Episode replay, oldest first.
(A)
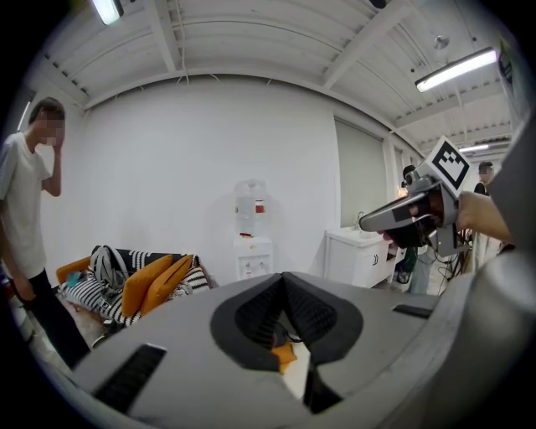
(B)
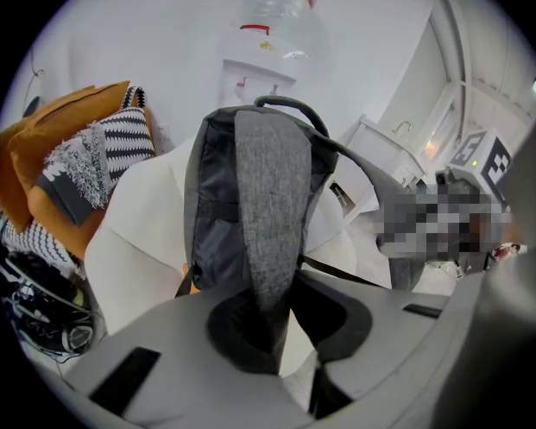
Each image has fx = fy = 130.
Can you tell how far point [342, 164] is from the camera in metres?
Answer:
0.98 m
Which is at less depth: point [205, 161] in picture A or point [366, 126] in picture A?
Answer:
point [205, 161] in picture A
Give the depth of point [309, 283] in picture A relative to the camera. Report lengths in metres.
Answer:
0.08 m
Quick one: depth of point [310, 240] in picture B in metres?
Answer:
0.48 m
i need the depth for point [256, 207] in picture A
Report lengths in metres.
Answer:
0.96 m
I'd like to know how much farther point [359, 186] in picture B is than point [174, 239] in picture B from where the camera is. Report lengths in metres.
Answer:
0.54 m
